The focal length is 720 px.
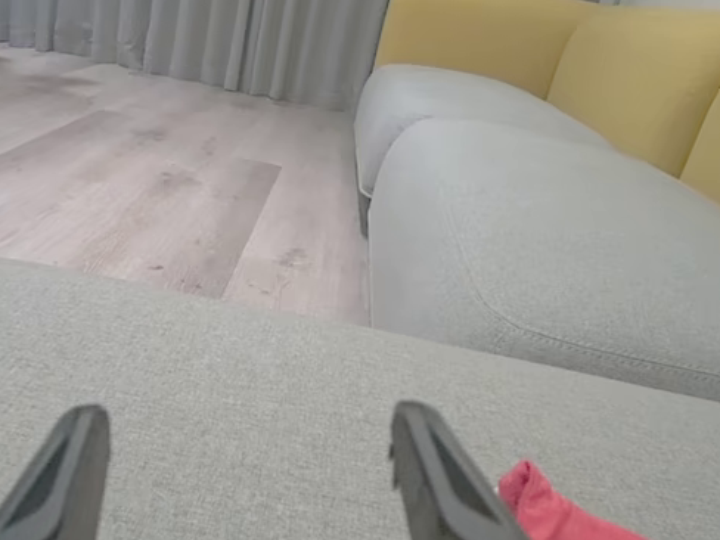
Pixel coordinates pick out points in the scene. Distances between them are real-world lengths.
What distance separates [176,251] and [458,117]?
0.671m

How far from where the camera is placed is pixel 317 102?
3752 mm

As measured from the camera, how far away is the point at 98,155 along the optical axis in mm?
2054

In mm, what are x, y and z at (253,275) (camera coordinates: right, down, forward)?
(-221, 10, 1484)

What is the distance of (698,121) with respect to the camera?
5.570 feet

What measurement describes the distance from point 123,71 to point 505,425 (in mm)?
3566

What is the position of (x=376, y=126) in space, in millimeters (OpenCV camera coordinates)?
(37, -372, 1984)

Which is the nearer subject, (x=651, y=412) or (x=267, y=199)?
(x=651, y=412)

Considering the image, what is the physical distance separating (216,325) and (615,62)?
6.667 feet

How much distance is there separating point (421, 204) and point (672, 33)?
1163 millimetres

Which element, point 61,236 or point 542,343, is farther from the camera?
point 61,236

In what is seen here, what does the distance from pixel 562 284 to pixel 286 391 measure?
0.427 meters

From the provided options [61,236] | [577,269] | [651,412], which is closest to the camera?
[651,412]

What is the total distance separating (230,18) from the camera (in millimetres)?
3622

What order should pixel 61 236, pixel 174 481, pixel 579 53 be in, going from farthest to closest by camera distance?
pixel 579 53
pixel 61 236
pixel 174 481

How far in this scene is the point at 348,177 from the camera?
2.464m

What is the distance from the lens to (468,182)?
41.87 inches

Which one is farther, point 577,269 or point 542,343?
point 577,269

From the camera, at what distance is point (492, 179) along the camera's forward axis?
1.058 metres

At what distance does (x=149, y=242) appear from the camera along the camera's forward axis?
152.7cm

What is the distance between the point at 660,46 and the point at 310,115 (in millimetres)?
1749

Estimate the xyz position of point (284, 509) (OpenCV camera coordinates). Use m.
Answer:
(-0.028, 0.090, 0.261)

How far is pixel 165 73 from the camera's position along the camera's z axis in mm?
3698
